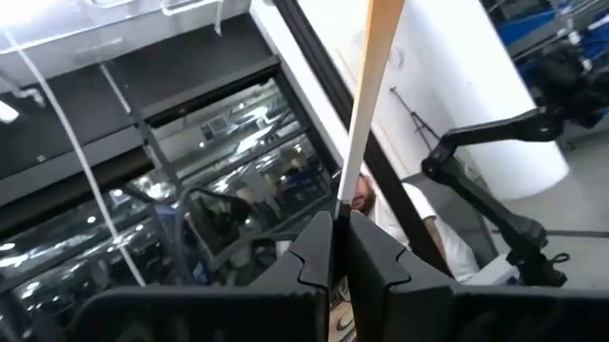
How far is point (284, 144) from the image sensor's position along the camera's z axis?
3679 millimetres

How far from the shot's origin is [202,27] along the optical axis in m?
3.243

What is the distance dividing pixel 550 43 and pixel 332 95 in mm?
3685

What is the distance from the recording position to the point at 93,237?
2862 mm

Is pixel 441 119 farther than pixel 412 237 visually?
Yes

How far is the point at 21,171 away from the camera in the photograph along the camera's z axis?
2442 millimetres

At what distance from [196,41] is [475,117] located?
2.899 metres

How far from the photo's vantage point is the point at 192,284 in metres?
0.865

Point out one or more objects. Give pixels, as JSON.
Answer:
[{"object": "orange handle", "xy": [382, 38]}]

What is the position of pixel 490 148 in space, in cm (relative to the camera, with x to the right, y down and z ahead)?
(171.8, -23.9, 286.7)

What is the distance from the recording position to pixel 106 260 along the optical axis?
288.5 cm

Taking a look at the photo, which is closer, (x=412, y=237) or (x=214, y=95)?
(x=412, y=237)

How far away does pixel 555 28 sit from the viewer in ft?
9.964

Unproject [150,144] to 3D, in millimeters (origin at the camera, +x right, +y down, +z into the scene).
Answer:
(-1473, -276, 2883)

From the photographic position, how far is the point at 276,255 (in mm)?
261

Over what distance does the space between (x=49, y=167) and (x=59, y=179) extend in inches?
4.55

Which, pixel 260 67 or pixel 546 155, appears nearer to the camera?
pixel 546 155

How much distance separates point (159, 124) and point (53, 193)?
106.2 cm
